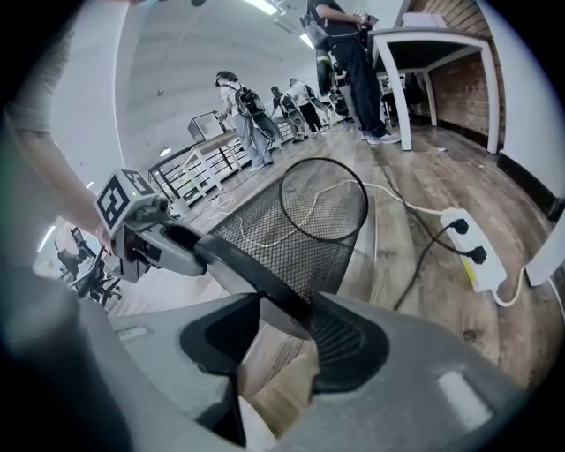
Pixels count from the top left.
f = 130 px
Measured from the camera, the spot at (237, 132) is 1730 mm away.
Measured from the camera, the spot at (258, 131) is 1697 mm away.
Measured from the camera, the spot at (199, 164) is 2374 mm away.
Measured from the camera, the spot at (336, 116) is 3593 mm away.
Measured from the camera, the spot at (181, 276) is 566 mm away.
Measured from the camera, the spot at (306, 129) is 3139 mm away.
